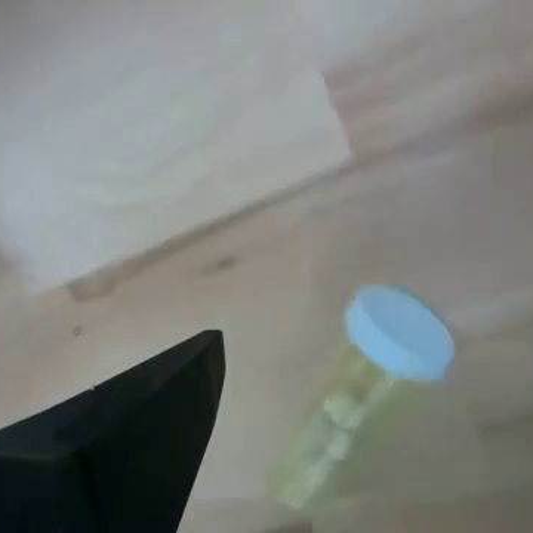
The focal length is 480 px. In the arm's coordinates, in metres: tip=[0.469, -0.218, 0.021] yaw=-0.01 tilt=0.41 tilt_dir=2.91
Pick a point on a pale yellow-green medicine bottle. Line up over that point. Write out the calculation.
Pale yellow-green medicine bottle: at (400, 347)
Going straight down, the gripper lands at: (409, 318)
Offset right in the picture: about -0.002 m
Offset up in the picture: about -0.008 m
Picture right, in the arm's axes = (cos(yaw), sin(yaw)) = (cos(-0.01), sin(-0.01)) = (1.000, -0.010)
Picture up, in the arm's axes = (-sin(yaw), cos(yaw)) = (0.010, 1.000)
Move = offset right * picture right + offset up * picture up = -0.002 * (1.000, -0.010) + (-0.008) * (0.010, 1.000) = (-0.002, -0.008) m
New position = tip + move = (0.469, -0.218) + (-0.002, -0.008) = (0.467, -0.226) m
Length of the move = sqrt((-0.002)^2 + (-0.008)^2) = 0.008 m
Already lined up (within 0.02 m)? 0.008 < 0.02, so yes
